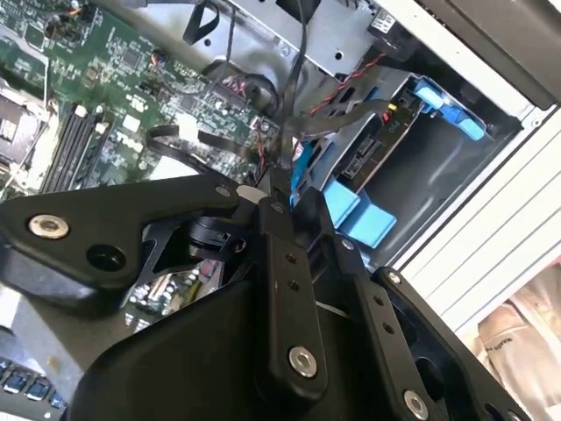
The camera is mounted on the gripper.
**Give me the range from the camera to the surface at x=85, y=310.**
65 millimetres

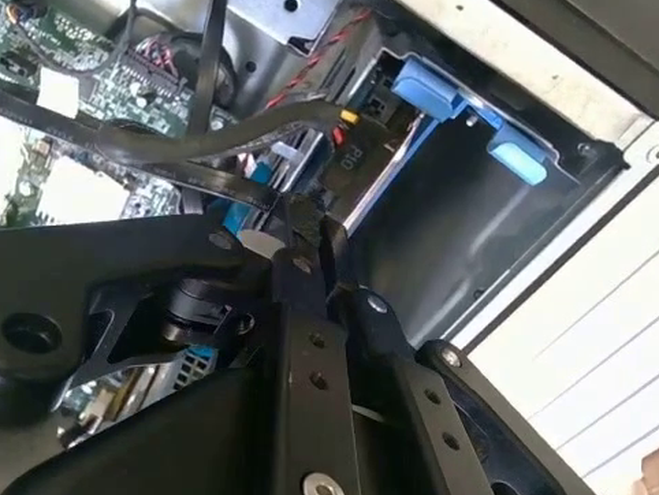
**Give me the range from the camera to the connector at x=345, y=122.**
149 millimetres

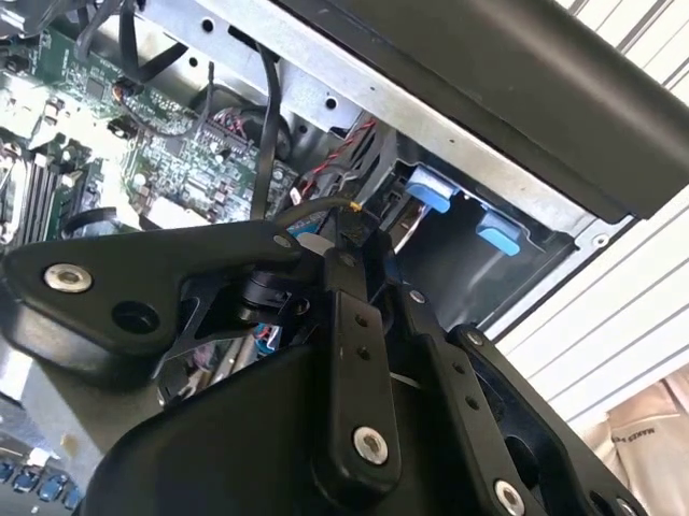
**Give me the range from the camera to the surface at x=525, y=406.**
97 millimetres

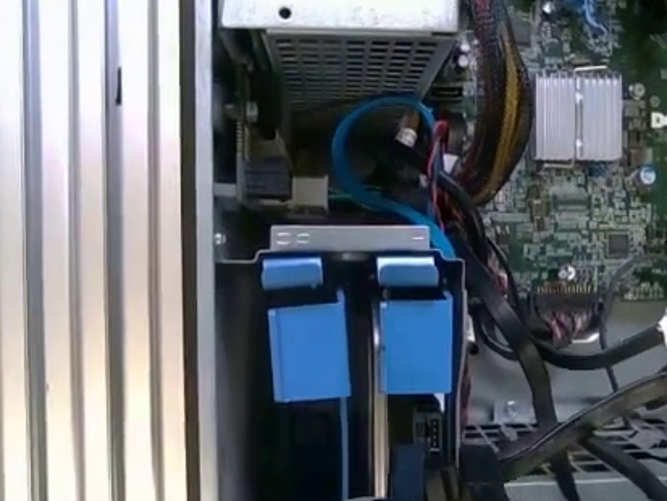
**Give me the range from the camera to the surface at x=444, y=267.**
178 millimetres

